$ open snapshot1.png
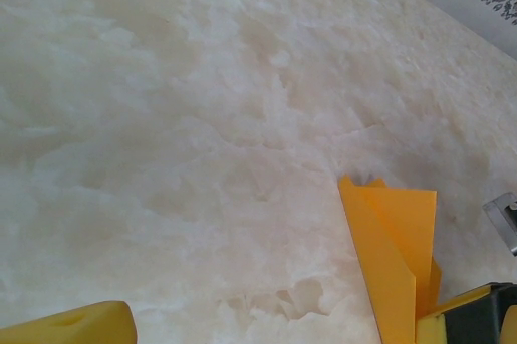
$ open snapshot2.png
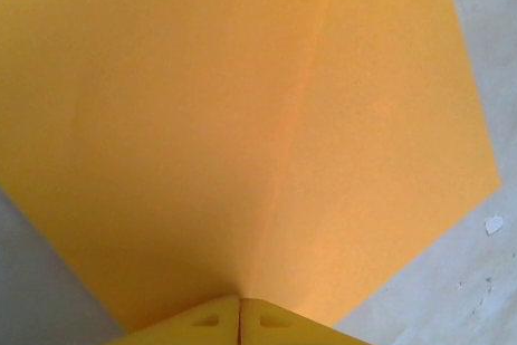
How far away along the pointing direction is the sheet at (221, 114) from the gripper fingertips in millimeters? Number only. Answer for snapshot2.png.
8

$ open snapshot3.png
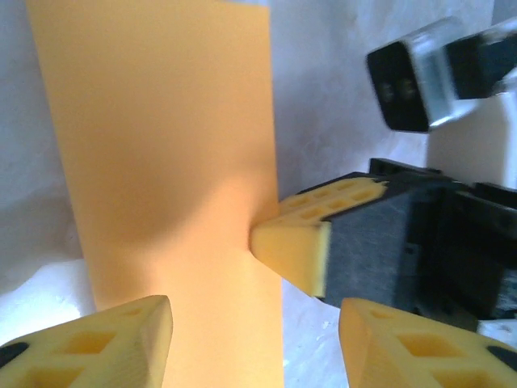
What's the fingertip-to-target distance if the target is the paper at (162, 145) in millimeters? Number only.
72

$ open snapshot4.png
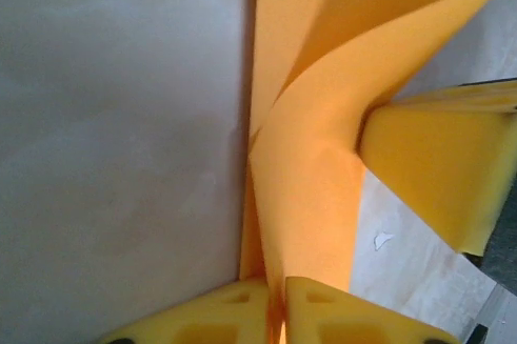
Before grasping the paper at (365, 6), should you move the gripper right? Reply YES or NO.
YES

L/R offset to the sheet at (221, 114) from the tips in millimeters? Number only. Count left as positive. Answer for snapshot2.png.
4

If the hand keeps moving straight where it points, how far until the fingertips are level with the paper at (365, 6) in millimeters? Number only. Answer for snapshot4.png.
23

